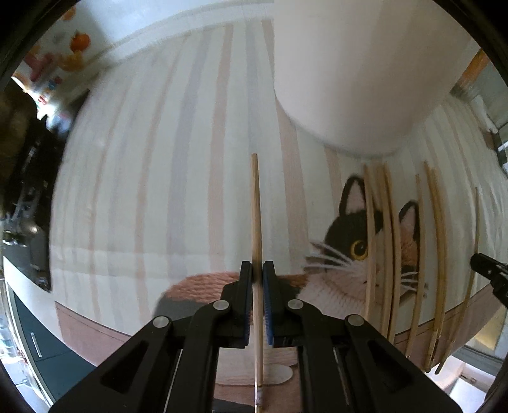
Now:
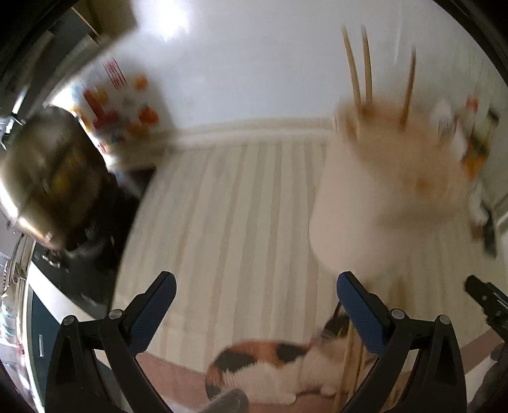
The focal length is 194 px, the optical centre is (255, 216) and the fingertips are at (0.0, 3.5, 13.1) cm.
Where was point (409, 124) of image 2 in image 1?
out of view
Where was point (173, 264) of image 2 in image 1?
[94, 183]
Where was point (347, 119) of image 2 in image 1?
out of view
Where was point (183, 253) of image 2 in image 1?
[104, 164]
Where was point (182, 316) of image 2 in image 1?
[104, 252]
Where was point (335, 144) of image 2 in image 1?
out of view
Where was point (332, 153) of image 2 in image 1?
out of view
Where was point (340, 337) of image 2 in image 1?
[356, 259]
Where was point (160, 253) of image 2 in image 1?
[83, 175]
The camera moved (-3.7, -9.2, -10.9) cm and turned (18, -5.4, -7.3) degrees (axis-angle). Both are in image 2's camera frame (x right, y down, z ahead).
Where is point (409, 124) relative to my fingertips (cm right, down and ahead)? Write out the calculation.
In image 1: out of view, so can't triangulate
Estimated depth ≈ 13.9 cm
Right of the camera ≈ 16.2 cm
Down from the camera ≈ -9.6 cm
From the fingertips = (right, down, depth) − fingertips = (16.2, -9.6, 13.9) − (0.0, 3.5, 13.1) = (16.2, -13.1, 0.8) cm
If I closed now, would that point be between the fingertips? no
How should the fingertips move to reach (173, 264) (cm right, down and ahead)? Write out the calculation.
In image 1: (94, 183)
Lens distortion: too large to triangulate
Estimated depth ≈ 31.6 cm
Right of the camera ≈ -14.6 cm
Down from the camera ≈ 8.5 cm
From the fingertips = (right, down, depth) − fingertips = (-14.6, 8.5, 31.6) − (0.0, 3.5, 13.1) = (-14.6, 5.0, 18.5) cm
If I closed now, would that point be between the fingertips? no
